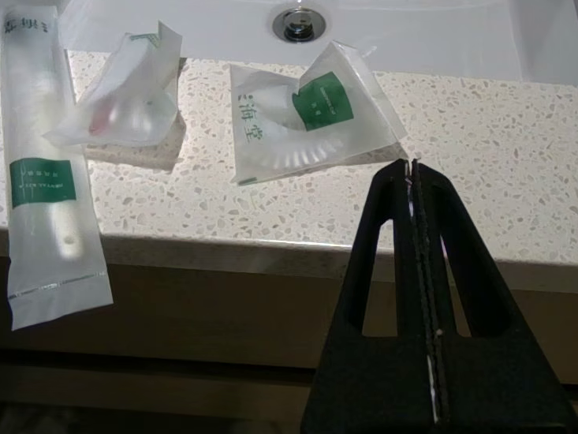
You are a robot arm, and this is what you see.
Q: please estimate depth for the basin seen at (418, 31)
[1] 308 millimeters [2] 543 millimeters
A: [2]
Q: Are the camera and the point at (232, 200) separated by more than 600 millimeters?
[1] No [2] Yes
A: [1]
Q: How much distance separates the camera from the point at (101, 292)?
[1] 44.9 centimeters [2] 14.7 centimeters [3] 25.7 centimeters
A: [3]
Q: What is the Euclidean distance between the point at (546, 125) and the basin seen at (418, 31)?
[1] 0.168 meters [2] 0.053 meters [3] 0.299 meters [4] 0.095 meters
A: [3]
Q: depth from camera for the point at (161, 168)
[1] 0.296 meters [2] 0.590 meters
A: [1]
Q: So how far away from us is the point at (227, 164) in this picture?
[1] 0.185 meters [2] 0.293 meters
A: [2]
